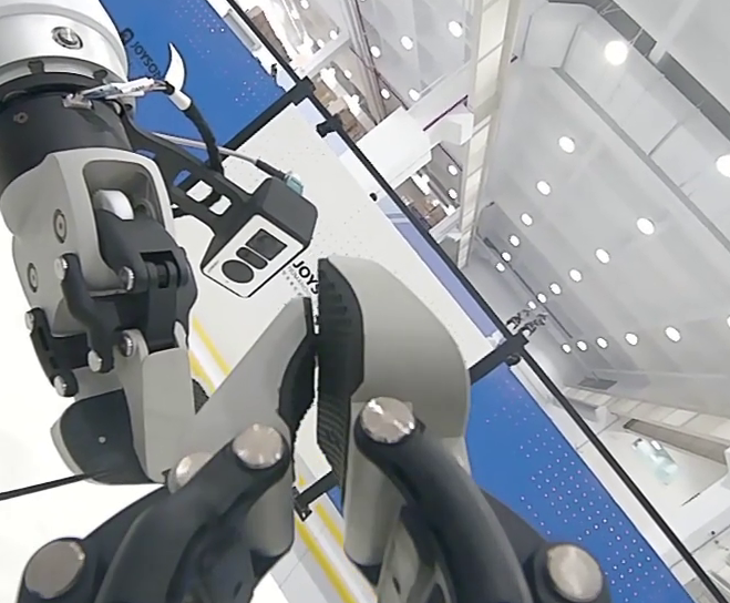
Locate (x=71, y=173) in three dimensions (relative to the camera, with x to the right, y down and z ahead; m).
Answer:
(-0.105, -0.044, 0.186)

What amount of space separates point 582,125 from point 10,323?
6.01 meters

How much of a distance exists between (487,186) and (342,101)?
231.3 centimetres

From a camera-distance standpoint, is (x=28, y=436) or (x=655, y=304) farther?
(x=655, y=304)

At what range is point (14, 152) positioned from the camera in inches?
8.15

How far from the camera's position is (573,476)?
1890 millimetres

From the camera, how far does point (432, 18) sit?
566.8 cm

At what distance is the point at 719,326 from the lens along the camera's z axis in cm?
616.0

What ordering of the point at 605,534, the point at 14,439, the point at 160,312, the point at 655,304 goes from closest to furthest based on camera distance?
1. the point at 160,312
2. the point at 14,439
3. the point at 605,534
4. the point at 655,304

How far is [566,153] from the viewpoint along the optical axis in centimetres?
610.3

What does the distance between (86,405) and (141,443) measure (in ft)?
0.09

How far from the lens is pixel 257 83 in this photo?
1827 mm

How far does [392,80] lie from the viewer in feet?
21.30

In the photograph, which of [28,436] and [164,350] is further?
[28,436]

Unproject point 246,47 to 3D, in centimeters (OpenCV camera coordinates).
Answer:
(-42.0, -87.7, 182.4)

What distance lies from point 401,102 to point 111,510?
21.849 feet

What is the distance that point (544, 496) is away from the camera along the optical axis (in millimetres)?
1893

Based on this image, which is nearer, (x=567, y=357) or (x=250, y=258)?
(x=250, y=258)

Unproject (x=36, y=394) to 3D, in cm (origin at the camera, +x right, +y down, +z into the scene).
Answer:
(-27.8, 8.0, 45.2)

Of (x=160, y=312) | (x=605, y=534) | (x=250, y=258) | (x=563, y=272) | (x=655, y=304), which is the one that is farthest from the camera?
(x=563, y=272)

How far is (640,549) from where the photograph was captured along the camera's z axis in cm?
185.1

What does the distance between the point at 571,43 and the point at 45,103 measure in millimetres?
5692

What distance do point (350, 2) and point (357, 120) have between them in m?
1.36
